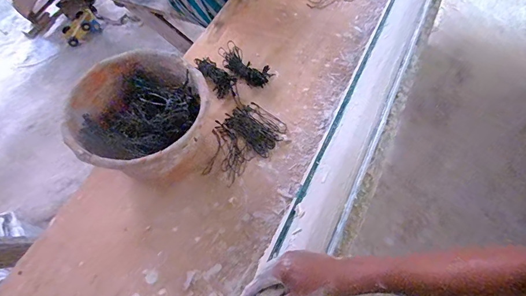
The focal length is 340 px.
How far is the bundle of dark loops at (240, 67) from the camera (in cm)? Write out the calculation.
Edges: (220, 47), (267, 83)
Real size ~ 16.0 cm
Apparent size = sqrt((267 - 220)**2 + (83 - 47)**2) = 59 px
Depth = focal length * real size / apparent size = 340 * 16.0 / 59 = 92.2 cm
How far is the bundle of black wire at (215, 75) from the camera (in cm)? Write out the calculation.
Edges: (208, 57), (235, 95)
Real size ~ 12.1 cm
Apparent size = sqrt((235 - 208)**2 + (95 - 57)**2) = 47 px
Depth = focal length * real size / apparent size = 340 * 12.1 / 47 = 87.5 cm
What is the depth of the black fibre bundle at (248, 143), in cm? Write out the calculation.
Edges: (202, 174), (277, 117)
Real size ~ 22.4 cm
Apparent size = sqrt((277 - 202)**2 + (174 - 117)**2) = 94 px
Depth = focal length * real size / apparent size = 340 * 22.4 / 94 = 81.0 cm
